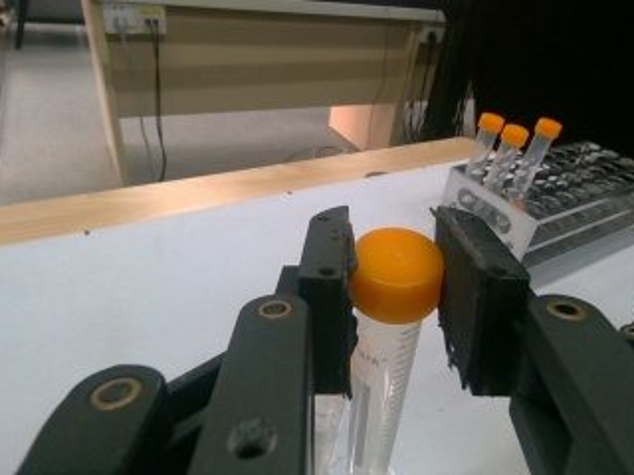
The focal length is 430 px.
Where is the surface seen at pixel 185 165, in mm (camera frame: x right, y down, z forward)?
(-593, -328, 1998)

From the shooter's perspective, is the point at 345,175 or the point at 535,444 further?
the point at 345,175

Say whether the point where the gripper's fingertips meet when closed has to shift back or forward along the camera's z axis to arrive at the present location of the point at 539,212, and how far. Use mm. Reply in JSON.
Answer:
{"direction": "forward", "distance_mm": 239}

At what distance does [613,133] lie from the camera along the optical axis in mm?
1079

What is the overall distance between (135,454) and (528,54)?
5.023ft

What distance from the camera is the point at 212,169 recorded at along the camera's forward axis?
1987 mm

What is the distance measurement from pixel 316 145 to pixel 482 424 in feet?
7.077

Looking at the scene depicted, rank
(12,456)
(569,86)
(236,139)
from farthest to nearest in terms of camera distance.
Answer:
(236,139) → (569,86) → (12,456)

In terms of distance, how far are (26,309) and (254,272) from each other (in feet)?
0.530

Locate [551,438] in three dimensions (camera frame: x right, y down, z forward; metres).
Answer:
(0.038, 0.033, 0.066)

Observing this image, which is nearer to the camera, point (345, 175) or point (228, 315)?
point (228, 315)

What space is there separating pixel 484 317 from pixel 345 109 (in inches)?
94.00

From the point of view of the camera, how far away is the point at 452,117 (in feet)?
5.215

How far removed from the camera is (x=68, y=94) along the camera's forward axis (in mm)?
2586

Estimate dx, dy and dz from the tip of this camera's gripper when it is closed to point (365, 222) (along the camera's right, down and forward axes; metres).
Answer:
(0.033, -0.017, 0.336)

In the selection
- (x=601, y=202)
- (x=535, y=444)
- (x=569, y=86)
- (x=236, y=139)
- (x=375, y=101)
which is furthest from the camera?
(x=236, y=139)

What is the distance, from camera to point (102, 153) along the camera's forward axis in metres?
2.019

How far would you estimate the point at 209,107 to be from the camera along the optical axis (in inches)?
62.00

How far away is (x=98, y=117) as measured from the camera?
2345mm

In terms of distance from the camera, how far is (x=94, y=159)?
1.966 metres

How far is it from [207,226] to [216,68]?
1256mm

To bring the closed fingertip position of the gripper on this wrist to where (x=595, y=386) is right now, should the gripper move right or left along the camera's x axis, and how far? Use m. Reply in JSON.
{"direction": "right", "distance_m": 0.018}

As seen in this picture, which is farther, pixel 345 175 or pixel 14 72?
pixel 14 72

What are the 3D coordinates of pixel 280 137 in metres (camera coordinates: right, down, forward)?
(-0.195, -0.546, 2.369)

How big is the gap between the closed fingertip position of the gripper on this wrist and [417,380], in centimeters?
21.1

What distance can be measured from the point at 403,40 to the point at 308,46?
1.343 ft

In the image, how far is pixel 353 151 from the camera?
2306mm
